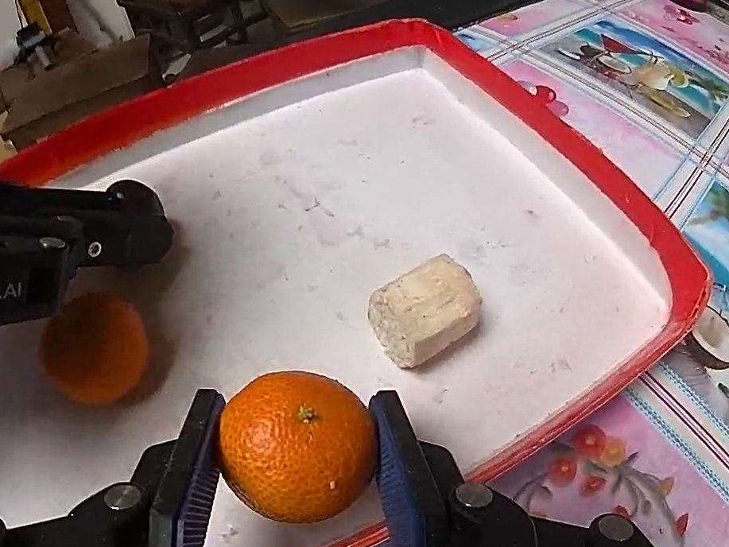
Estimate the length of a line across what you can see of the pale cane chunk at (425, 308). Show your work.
Real size ≈ 2.5 cm
Edge pixels: (405, 274), (447, 347)
Size in pixels = sqrt((447 - 405)^2 + (347 - 274)^2) = 84 px
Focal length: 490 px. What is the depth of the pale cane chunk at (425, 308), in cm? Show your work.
Depth = focal length * real size / size in pixels = 490 * 2.5 / 84 = 14.6 cm
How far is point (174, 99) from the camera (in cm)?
22.3
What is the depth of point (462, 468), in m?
0.132
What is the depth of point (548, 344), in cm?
15.1
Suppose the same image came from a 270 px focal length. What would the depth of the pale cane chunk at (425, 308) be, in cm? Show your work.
Depth = focal length * real size / size in pixels = 270 * 2.5 / 84 = 8.0 cm
